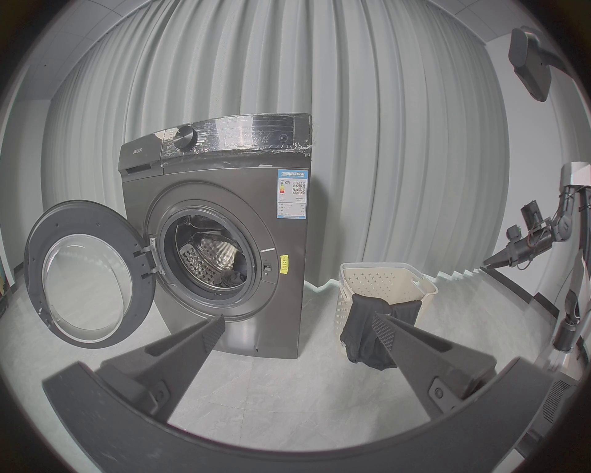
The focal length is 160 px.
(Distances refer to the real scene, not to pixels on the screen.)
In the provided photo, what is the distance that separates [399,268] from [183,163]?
0.92m

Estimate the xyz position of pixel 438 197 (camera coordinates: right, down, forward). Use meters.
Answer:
(0.994, -0.270, 0.865)

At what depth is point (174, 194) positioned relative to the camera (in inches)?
14.02

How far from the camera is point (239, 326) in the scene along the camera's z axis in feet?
1.63

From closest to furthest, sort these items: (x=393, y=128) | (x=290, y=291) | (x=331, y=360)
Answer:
(x=290, y=291), (x=331, y=360), (x=393, y=128)

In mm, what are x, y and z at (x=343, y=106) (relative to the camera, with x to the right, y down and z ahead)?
(268, -723, 720)

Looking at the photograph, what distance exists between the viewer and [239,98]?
0.71 m

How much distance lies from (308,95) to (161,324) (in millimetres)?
1483

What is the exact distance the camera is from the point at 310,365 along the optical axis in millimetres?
551

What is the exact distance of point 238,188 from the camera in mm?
347

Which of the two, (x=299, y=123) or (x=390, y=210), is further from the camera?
(x=390, y=210)

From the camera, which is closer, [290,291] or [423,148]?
[290,291]

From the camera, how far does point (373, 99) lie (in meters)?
0.67

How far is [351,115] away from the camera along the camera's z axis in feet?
2.53

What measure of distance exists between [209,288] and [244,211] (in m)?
0.35

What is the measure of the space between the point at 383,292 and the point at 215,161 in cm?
88.7

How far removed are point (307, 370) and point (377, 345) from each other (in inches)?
11.59

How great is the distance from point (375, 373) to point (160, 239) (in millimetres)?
935

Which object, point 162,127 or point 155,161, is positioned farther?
point 162,127

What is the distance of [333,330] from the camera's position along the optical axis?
728 mm

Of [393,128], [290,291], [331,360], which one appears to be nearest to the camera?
[290,291]

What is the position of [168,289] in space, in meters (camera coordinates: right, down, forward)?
(-0.458, 0.195, 0.468)

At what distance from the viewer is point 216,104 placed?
67.9 centimetres
